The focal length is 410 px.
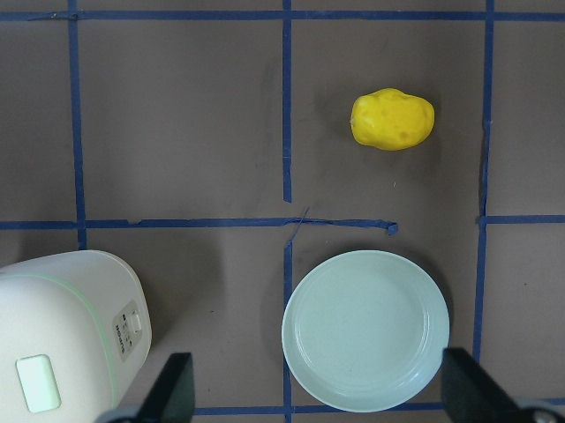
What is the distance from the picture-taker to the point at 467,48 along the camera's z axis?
47.9cm

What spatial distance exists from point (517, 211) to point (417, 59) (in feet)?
0.73

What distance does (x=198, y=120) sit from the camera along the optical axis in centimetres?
47.9

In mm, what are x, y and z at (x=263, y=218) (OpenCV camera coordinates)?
(-29, 11, 493)

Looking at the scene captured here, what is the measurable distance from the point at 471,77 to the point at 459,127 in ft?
0.19

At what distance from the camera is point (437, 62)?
480 mm

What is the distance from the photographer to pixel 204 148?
1.583 ft

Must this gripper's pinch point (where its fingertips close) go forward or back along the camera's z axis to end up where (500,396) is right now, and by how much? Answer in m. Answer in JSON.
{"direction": "back", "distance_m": 0.046}

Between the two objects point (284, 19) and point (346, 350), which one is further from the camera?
point (346, 350)

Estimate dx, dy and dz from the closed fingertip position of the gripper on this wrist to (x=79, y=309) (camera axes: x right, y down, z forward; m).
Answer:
(-0.181, 0.023, 0.174)

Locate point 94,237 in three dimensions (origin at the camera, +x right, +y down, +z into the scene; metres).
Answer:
(-0.233, 0.035, 0.490)

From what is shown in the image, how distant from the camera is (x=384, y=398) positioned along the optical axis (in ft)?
1.65

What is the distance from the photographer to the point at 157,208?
488 mm

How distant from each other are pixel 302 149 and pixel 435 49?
195mm

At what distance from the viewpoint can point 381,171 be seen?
491 mm

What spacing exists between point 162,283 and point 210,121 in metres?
0.20

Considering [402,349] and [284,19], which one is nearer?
[284,19]

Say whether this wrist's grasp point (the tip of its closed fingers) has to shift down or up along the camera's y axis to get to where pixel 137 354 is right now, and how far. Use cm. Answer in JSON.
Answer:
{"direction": "down", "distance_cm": 8.9}

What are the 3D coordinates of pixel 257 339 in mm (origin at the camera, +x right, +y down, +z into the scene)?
(-38, 164, 509)

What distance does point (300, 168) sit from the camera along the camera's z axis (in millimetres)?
488

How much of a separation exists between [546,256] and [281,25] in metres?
0.43

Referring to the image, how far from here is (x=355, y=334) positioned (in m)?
0.50

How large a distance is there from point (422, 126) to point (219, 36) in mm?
251

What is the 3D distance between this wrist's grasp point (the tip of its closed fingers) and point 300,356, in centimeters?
35.7

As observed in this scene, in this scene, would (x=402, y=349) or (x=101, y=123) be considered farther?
(x=402, y=349)
